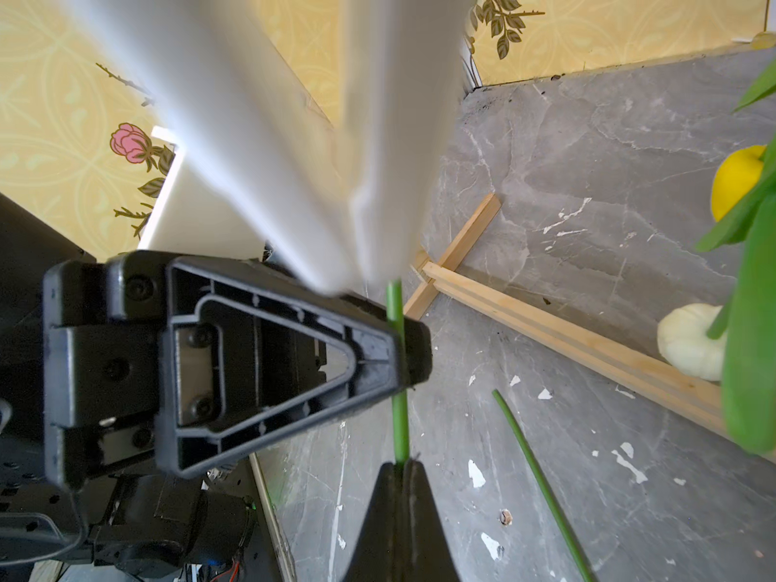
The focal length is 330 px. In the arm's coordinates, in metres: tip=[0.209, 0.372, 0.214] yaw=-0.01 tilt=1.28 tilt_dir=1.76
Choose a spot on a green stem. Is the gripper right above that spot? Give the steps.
Green stem: pixel (503, 405)
Going straight down, the gripper lands at: (566, 562)
Error right in the image: about -0.017 m
Error up in the image: about 0.107 m
Image right, in the arm's axes = (cos(yaw), sin(yaw)) = (cos(-0.01), sin(-0.01)) = (1.000, -0.010)
Image up, in the arm's axes = (-sin(yaw), cos(yaw)) = (0.010, 1.000)
Move = error right * image right + error up * image up = -0.017 * (1.000, -0.010) + 0.107 * (0.010, 1.000) = (-0.016, 0.107) m
Goal = tip + move = (0.209, 0.372) + (-0.016, 0.107) = (0.193, 0.479) m
Length of the move = sqrt((-0.016)^2 + 0.107^2) = 0.108 m
Lined up (within 0.02 m)? 0.108 >= 0.02, so no
